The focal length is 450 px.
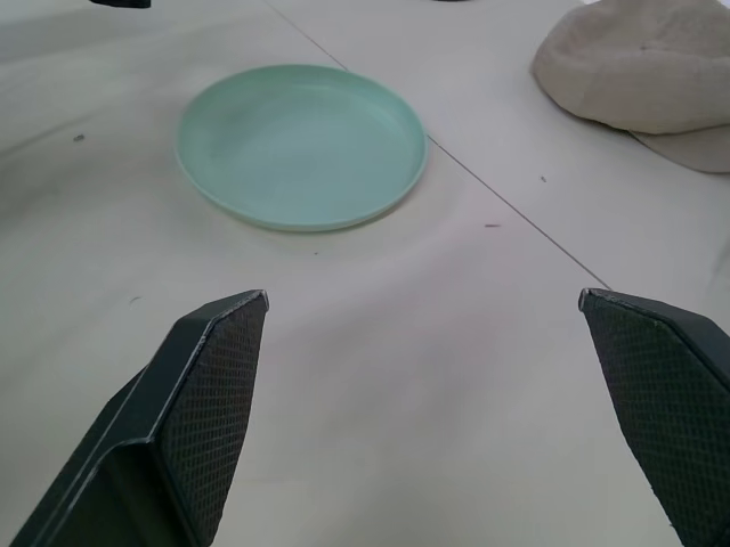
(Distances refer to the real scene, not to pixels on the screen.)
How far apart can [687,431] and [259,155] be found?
1.116 feet

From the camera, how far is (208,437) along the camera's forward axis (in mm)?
69

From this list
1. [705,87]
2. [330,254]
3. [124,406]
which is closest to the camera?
[124,406]

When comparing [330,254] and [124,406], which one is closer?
[124,406]

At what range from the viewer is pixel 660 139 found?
1.373 feet

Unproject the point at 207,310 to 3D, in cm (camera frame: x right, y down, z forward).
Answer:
(-2.8, 0.7, 8.4)

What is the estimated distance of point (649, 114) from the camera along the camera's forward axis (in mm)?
407

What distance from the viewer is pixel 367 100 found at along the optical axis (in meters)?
0.406

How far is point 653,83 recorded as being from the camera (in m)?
0.402

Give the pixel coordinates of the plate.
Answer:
(299, 143)

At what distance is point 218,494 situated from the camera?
2.87 inches

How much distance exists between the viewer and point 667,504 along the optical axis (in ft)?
0.239

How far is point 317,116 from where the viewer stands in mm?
391

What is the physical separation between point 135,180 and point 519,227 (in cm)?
29.4

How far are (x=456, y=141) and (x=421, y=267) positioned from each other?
0.152 m

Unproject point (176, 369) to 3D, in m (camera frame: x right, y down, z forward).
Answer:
(-0.027, 0.014, 0.066)

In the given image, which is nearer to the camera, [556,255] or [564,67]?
[556,255]

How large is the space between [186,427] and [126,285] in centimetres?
24.6
